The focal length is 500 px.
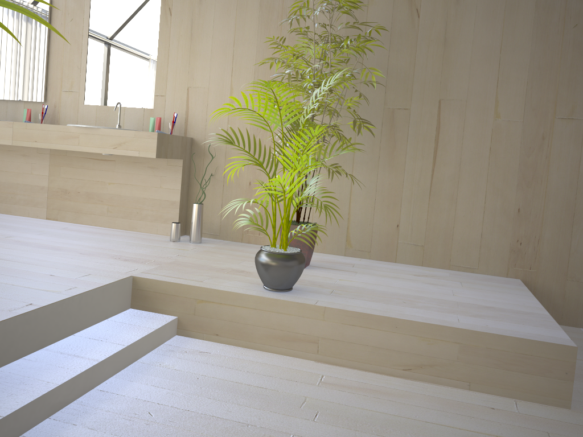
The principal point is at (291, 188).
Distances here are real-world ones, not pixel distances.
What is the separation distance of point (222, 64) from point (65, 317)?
7.67ft

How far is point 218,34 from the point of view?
388cm

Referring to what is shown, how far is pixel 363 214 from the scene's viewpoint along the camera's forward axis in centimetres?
363

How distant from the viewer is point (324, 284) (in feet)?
9.07

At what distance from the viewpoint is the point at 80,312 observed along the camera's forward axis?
222 centimetres

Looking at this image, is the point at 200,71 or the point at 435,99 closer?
the point at 435,99

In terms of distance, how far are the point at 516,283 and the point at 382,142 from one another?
4.18ft

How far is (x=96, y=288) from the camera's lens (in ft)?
7.58

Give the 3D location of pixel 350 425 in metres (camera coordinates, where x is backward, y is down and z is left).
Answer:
(-1.80, 0.85, -0.21)

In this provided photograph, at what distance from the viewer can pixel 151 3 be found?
13.2ft

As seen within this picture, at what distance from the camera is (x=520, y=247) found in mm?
3361

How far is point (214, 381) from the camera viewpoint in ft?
6.74

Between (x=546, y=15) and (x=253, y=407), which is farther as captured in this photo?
(x=546, y=15)

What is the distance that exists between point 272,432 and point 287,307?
0.72 meters

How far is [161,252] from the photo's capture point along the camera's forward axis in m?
3.23

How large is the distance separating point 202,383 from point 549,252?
2.45 m

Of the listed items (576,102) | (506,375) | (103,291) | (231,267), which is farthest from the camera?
(576,102)

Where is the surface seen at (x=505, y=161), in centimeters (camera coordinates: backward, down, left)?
(-337, -18, -143)

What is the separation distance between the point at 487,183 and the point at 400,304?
1357 mm

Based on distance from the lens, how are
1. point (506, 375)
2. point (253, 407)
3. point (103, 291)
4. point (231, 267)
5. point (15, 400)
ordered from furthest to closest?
point (231, 267), point (103, 291), point (506, 375), point (253, 407), point (15, 400)

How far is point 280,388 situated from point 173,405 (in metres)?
0.44

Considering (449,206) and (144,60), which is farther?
(144,60)

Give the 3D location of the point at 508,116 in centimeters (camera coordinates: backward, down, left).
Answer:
(-335, -48, -145)
